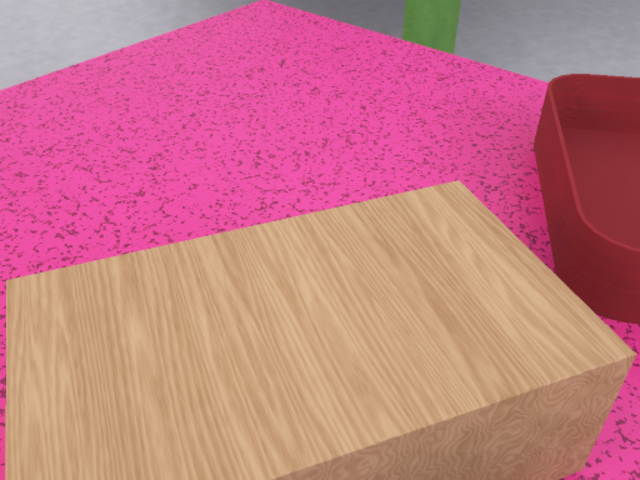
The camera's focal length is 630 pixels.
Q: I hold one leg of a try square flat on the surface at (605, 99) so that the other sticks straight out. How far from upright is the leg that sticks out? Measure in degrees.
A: 90
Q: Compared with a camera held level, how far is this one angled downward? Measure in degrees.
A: 38
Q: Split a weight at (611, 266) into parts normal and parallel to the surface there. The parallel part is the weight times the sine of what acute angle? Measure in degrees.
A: 90
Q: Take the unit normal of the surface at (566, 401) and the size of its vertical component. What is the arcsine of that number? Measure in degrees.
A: 0
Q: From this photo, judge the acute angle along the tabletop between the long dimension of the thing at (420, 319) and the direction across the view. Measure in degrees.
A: 21
